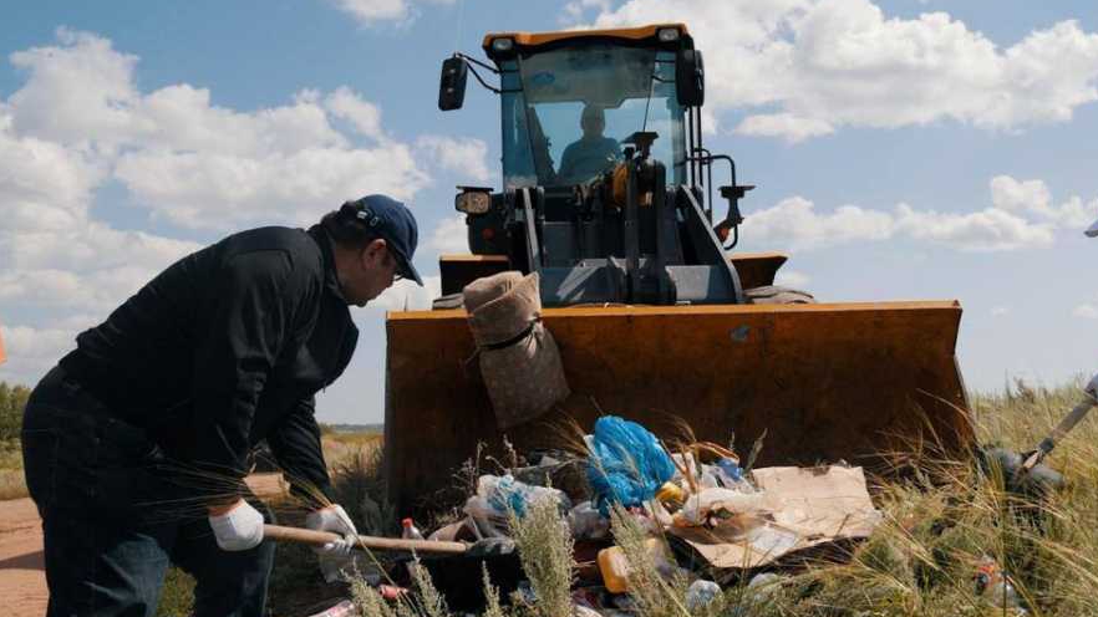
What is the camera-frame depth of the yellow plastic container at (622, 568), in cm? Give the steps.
Edge pixels: (599, 574), (670, 557)
Real span across the line of sight ≈ 25.7 cm
Span in the image = √((670 - 599)² + (574 - 557)²) = 73 px
Focal length ≈ 1150 px
Depth = focal length × real span / span in the image = 1150 × 25.7 / 73 = 404.9 cm
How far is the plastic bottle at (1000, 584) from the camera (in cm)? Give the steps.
Edge pixels: (977, 565), (1024, 614)
Real span across the line of sight ≈ 21.1 cm
Span in the image = √((1024 - 977)² + (614 - 565)²) = 68 px
Depth = focal length × real span / span in the image = 1150 × 21.1 / 68 = 356.8 cm
